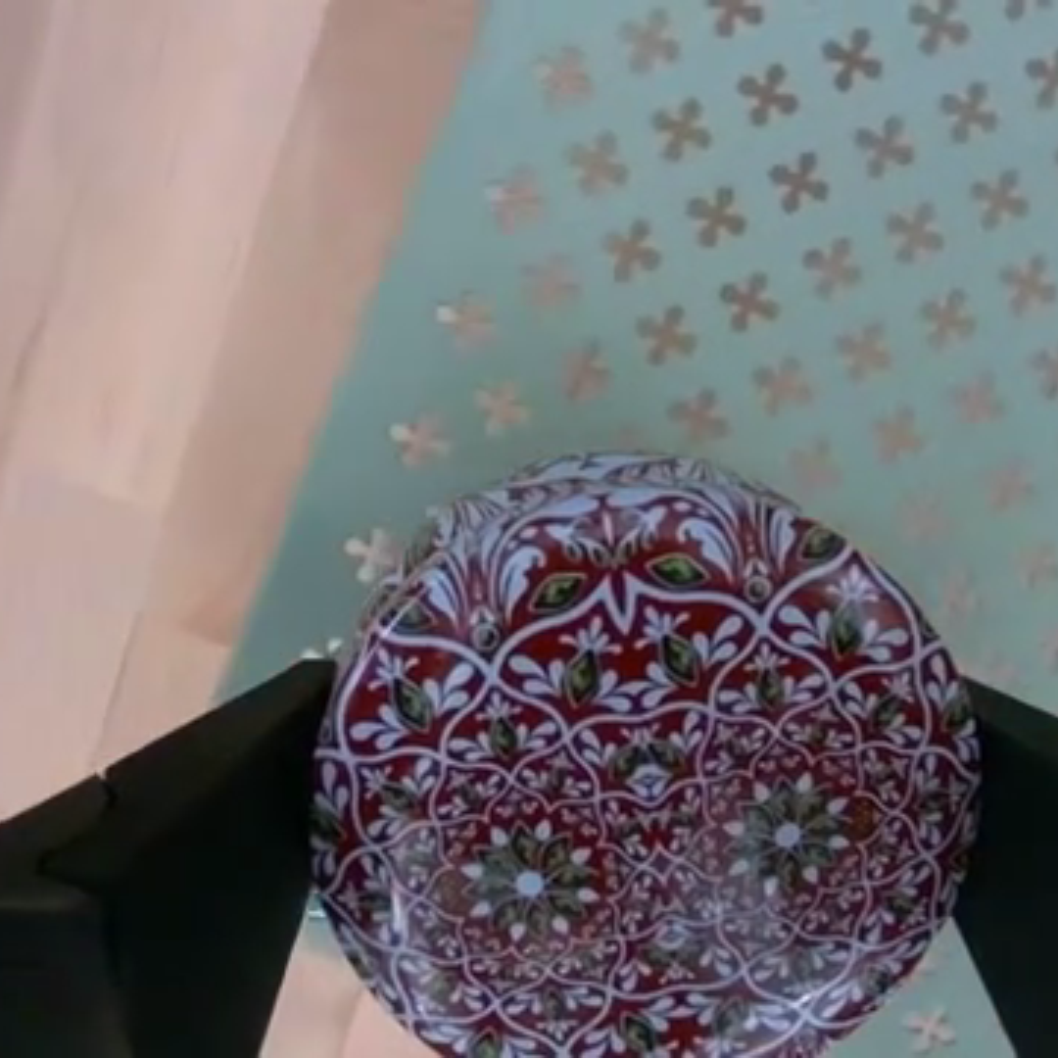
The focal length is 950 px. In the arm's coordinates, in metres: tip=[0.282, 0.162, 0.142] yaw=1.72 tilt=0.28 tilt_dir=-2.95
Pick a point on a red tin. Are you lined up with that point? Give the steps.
Red tin: pixel (648, 756)
Going straight down, the gripper lands at: (616, 704)
Offset right in the image ≈ 0.001 m
Offset up in the image ≈ 0.001 m
Image right, in the arm's axes = (cos(yaw), sin(yaw)) = (cos(1.72), sin(1.72)) = (-0.149, 0.989)
Image up, in the arm's axes = (-sin(yaw), cos(yaw)) = (-0.989, -0.149)
Move = offset right * image right + offset up * image up = 0.001 * (-0.149, 0.989) + 0.001 * (-0.989, -0.149) = (-0.001, 0.001) m
New position = tip + move = (0.282, 0.162) + (-0.001, 0.001) = (0.281, 0.163) m
Length of the move = sqrt((-0.001)^2 + 0.001^2) = 0.001 m
Lined up (within 0.02 m)? 0.001 < 0.02, so yes
